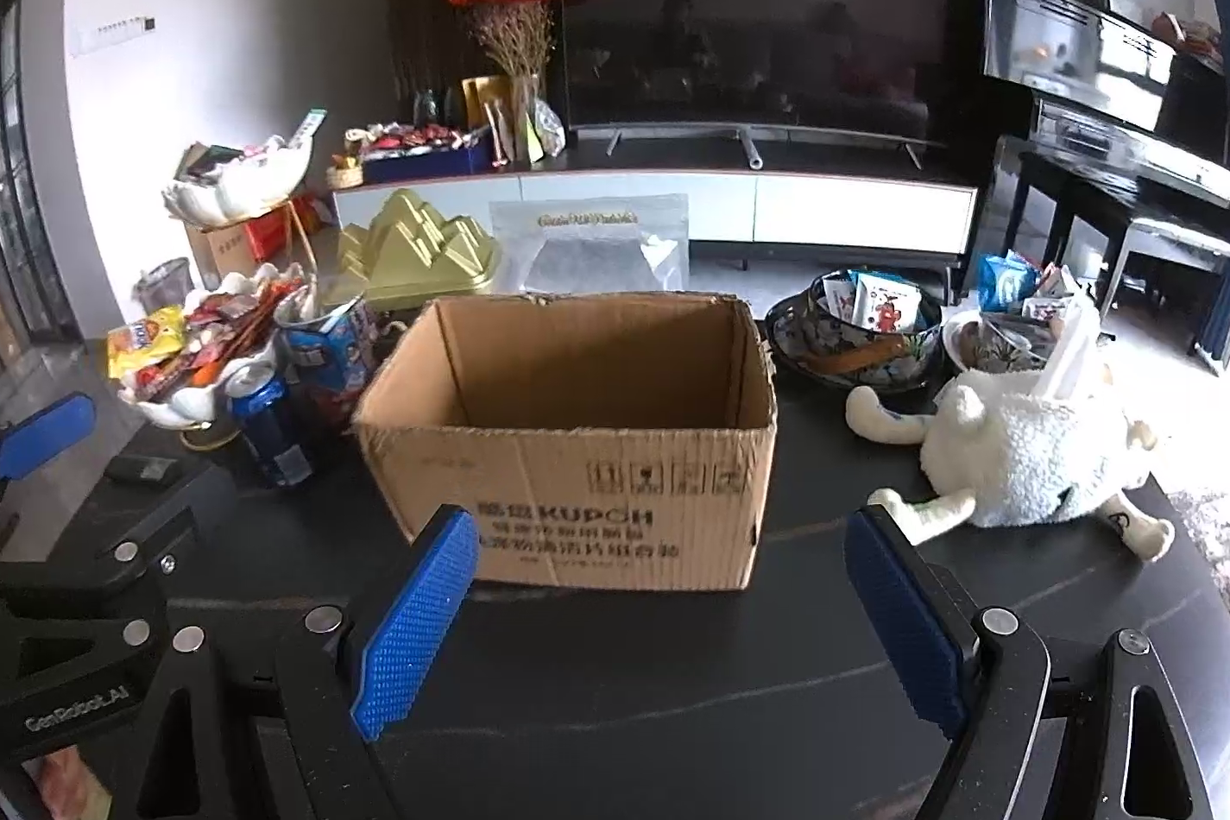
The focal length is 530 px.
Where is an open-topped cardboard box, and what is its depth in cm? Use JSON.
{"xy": [568, 457], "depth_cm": 26.1}
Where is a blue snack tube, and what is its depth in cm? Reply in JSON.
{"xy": [331, 362], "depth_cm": 41.3}
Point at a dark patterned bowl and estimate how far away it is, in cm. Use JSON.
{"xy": [792, 336], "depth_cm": 57.3}
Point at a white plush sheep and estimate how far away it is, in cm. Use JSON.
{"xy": [1034, 457], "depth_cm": 32.5}
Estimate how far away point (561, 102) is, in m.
1.514
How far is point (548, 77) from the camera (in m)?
1.468
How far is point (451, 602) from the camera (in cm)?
9.6
